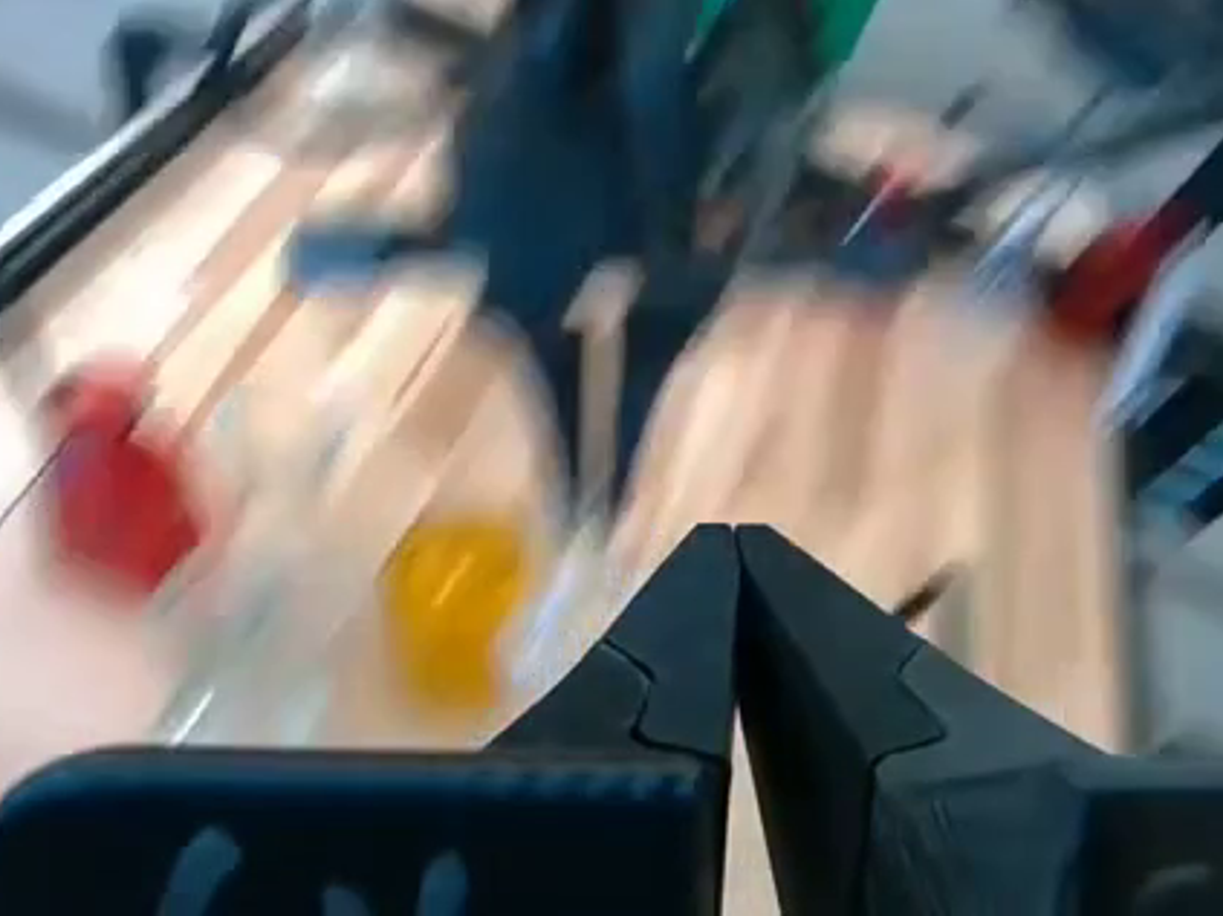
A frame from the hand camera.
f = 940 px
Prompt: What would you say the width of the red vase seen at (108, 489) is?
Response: 5.9 cm

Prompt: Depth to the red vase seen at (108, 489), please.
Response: 38.7 cm

